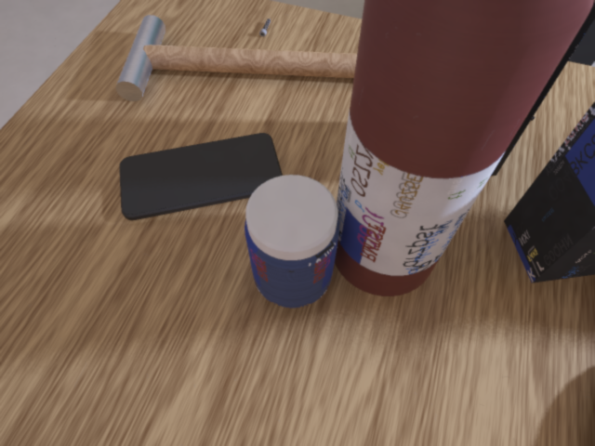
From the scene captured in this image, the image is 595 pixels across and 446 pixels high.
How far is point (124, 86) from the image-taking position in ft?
1.481

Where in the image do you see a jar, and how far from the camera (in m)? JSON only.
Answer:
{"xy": [292, 239], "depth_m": 0.271}

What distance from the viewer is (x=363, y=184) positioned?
0.833 feet

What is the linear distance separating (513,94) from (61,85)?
1.530 ft

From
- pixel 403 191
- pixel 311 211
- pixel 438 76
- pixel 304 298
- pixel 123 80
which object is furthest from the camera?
pixel 123 80

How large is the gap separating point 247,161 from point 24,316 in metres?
0.222

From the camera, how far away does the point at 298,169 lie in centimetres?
42.1

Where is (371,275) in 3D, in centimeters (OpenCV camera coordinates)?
(5.5, 3.9, 32.9)

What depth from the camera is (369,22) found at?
0.185 meters

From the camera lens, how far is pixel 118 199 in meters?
0.402

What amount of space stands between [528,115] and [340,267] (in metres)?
0.191

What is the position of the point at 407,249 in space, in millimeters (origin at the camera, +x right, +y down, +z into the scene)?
(71, 17, 286)

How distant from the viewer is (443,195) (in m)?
0.235

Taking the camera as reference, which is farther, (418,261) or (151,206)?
(151,206)

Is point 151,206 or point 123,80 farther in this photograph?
point 123,80

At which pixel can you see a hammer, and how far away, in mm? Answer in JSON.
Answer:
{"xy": [218, 60], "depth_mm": 471}

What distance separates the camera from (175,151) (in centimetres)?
42.1

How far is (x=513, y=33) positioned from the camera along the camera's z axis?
154mm

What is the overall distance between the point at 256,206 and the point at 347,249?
81 millimetres
